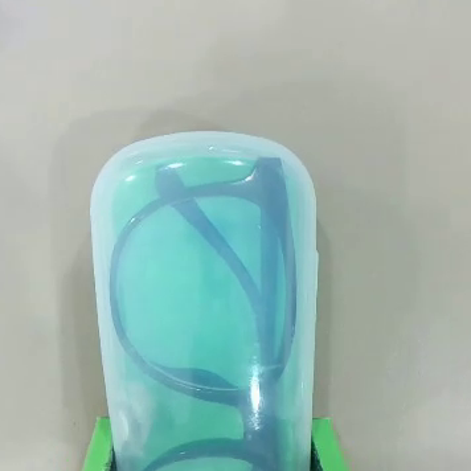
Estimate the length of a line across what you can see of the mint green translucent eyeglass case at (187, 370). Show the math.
Actual size ≈ 5.4 cm
Opposite edges: (105, 372), (311, 368)
Size in pixels = √((311 − 105)² + (372 − 368)²) = 206 px
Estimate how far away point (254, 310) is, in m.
0.116
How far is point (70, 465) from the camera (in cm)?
15.9
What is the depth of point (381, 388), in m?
0.164
